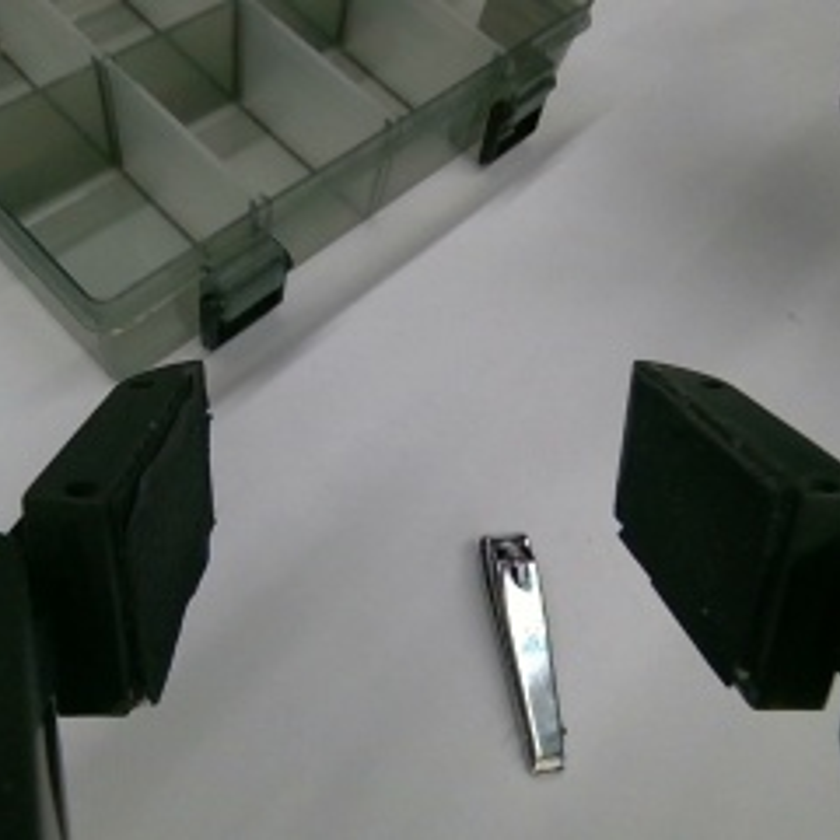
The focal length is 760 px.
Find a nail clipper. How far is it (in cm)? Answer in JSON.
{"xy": [523, 652], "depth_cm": 18.7}
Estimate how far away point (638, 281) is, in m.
0.253
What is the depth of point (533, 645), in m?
0.188
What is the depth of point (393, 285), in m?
0.235
